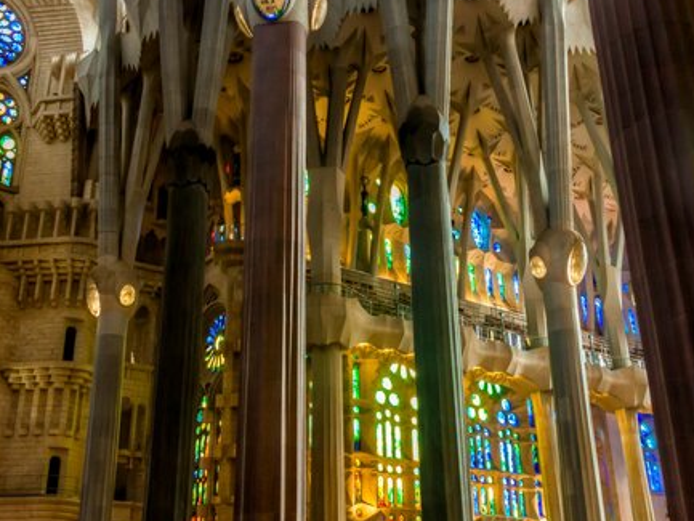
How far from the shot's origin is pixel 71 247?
2032 centimetres

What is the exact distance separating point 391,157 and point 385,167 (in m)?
0.51

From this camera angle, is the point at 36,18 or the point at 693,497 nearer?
the point at 693,497

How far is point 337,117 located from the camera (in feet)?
58.1

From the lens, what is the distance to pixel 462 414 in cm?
1251

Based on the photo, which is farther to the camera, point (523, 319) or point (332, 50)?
point (523, 319)

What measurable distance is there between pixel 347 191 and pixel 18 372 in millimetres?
10221

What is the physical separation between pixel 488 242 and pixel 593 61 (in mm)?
8713

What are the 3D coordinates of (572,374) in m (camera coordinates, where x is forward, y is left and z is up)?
(15.88, -4.58, -2.31)

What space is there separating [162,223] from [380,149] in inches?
270

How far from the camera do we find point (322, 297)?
1642 centimetres

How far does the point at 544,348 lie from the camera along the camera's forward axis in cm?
2072

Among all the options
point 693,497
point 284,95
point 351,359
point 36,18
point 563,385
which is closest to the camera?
point 693,497

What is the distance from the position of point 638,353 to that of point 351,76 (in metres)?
14.7

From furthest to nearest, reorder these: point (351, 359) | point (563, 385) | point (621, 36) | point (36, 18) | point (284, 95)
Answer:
point (36, 18), point (351, 359), point (563, 385), point (284, 95), point (621, 36)

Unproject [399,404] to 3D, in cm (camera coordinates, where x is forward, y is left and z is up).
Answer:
(2070, -140, -385)

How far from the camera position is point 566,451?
50.2ft

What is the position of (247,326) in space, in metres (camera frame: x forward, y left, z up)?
(9.66, 1.25, -0.83)

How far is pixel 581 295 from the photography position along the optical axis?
94.4 ft

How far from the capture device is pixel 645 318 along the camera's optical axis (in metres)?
6.49

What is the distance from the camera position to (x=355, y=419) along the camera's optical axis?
63.5ft

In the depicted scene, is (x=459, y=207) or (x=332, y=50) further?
(x=459, y=207)

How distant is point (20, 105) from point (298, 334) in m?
16.6
